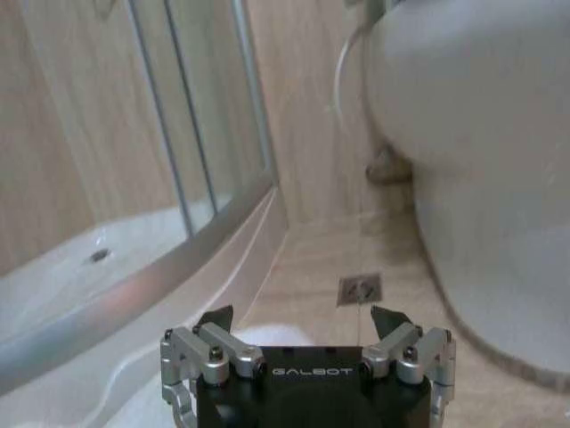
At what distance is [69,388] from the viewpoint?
450 mm

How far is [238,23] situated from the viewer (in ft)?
2.927

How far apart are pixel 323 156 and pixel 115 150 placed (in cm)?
78.5

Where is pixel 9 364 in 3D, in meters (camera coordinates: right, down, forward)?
(-0.412, 0.164, 0.421)

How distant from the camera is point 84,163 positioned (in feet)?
3.679

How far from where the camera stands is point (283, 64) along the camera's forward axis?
35.58 inches

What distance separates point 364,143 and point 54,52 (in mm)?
1127

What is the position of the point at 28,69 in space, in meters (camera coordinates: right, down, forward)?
(-0.952, -0.396, 1.046)

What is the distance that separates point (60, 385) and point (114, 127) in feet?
2.680

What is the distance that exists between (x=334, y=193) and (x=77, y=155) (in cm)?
99.8

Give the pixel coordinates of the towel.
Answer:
[267,337]

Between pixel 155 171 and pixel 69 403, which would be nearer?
pixel 69 403

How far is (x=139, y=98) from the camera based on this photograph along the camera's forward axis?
1.020 meters

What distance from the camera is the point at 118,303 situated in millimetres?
495

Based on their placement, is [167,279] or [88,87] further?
[88,87]

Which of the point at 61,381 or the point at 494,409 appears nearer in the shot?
the point at 494,409

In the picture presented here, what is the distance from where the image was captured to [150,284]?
20.85 inches

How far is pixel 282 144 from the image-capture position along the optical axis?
0.960 m
